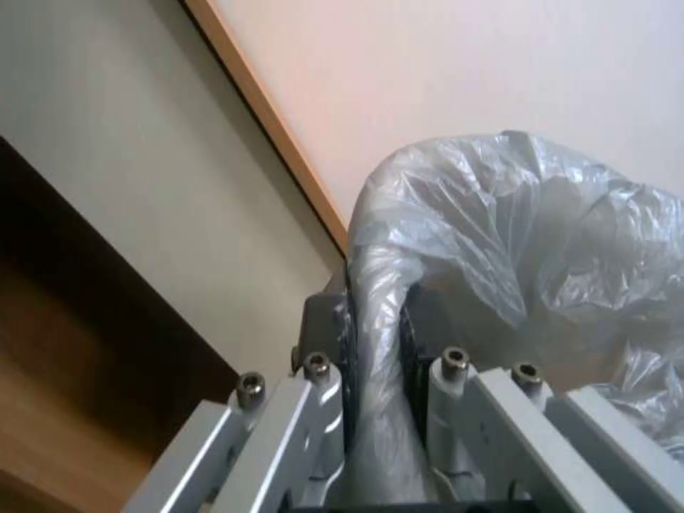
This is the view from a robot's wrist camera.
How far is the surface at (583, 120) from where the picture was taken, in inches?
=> Its depth is about 20.3 inches.
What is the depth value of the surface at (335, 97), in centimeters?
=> 42.1 centimeters.
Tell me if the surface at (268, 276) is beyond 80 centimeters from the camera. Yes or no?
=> No
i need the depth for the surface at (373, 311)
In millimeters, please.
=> The camera is 121 millimeters from the surface at (373, 311).
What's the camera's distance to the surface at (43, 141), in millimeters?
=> 260 millimeters or so.
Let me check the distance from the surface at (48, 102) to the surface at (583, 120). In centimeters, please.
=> Somewhere around 63.6 centimeters.
